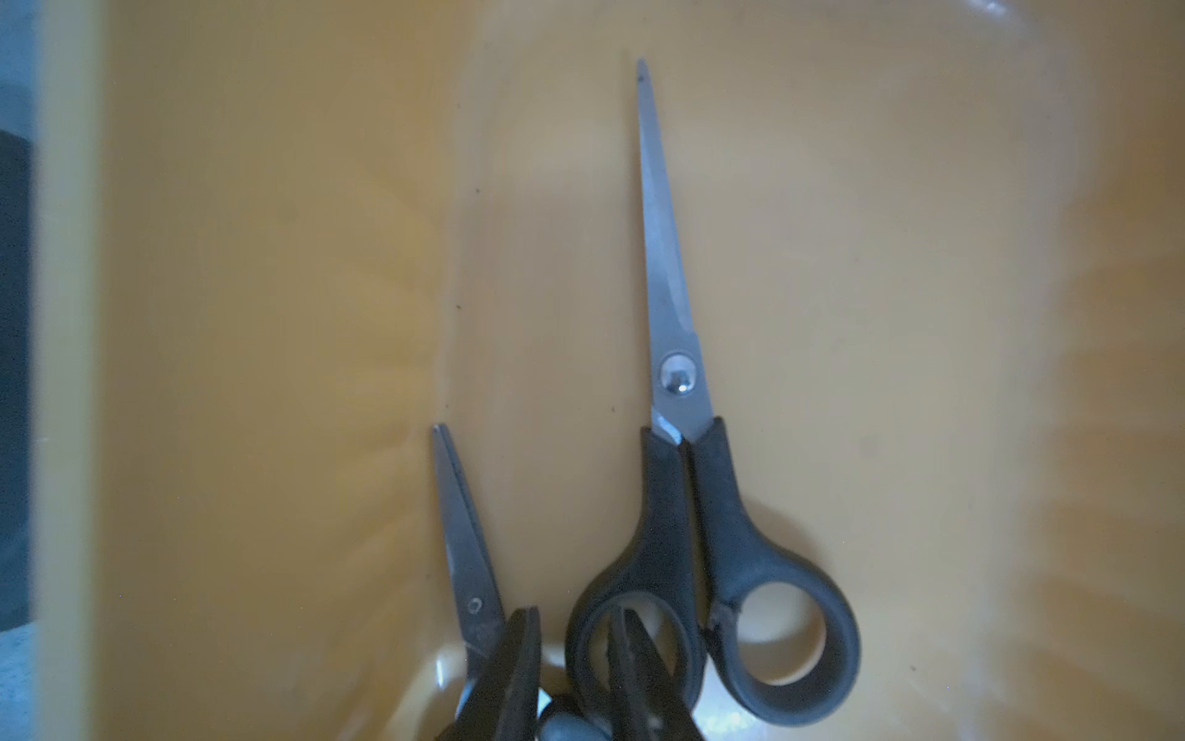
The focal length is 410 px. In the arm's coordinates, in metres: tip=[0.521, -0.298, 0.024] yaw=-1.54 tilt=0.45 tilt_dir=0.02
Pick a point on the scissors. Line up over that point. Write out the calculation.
Scissors: at (685, 438)
Spot straight below the gripper: (582, 614)
Offset right in the picture ≈ 0.023 m
Offset up in the picture ≈ 0.037 m
Picture right, in the arm's axes = (cos(yaw), sin(yaw)) = (cos(-1.54), sin(-1.54)) = (0.031, -1.000)
Picture up, in the arm's axes = (-sin(yaw), cos(yaw)) = (1.000, 0.031)
Move = offset right × picture right + offset up × picture up = 0.023 × (0.031, -1.000) + 0.037 × (1.000, 0.031) = (0.038, -0.022) m
Target = tip + move = (0.521, -0.298) + (0.038, -0.022) = (0.559, -0.320) m
Distance to move = √(0.038² + (-0.022)²) = 0.044 m
Lined up already (within 0.02 m)? 0.044 ≥ 0.02, so no
